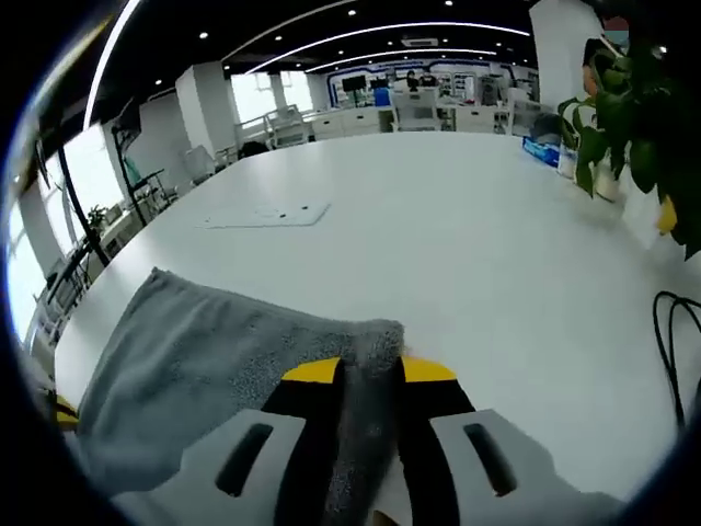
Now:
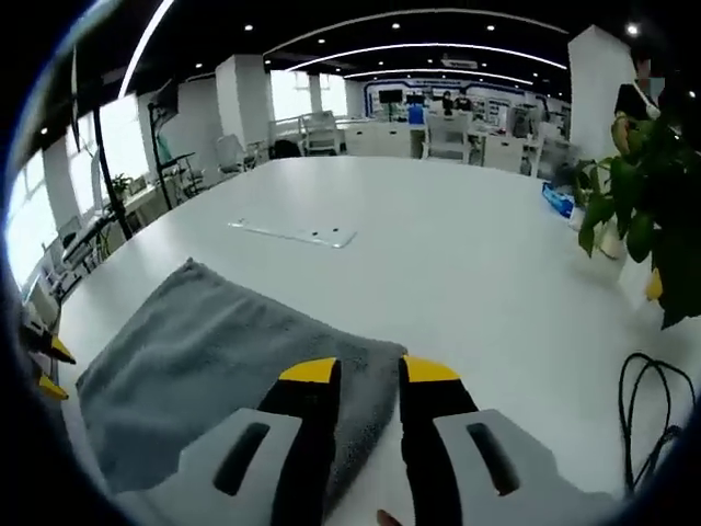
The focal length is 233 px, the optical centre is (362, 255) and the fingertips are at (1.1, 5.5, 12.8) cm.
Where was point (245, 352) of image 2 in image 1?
[209, 361]
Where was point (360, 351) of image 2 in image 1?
[345, 338]
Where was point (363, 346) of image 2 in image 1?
[347, 333]
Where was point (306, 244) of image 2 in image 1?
[276, 229]
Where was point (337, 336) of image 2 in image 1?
[315, 326]
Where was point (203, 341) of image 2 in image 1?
[167, 356]
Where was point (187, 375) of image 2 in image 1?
[155, 399]
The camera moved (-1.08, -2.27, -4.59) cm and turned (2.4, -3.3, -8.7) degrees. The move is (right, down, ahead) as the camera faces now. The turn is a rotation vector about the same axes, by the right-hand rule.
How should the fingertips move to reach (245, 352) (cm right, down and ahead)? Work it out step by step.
Same point in image 1: (209, 361)
Lens distortion: too large to triangulate
Depth by eye ≈ 19.3 cm
Right of the camera ≈ -11.4 cm
Down from the camera ≈ 9.5 cm
Offset = (right, down, depth) - fingertips = (-11.4, 9.5, 19.3) - (1.1, 5.5, 12.8) = (-12.5, 4.0, 6.5) cm
Between the fingers? no
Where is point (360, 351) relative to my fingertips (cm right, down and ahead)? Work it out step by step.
Same point in image 1: (345, 338)
Lens distortion: too large to triangulate
Depth by eye ≈ 19.3 cm
Right of the camera ≈ -0.1 cm
Down from the camera ≈ 8.4 cm
Offset = (right, down, depth) - fingertips = (-0.1, 8.4, 19.3) - (1.1, 5.5, 12.8) = (-1.2, 2.9, 6.5) cm
Between the fingers? no
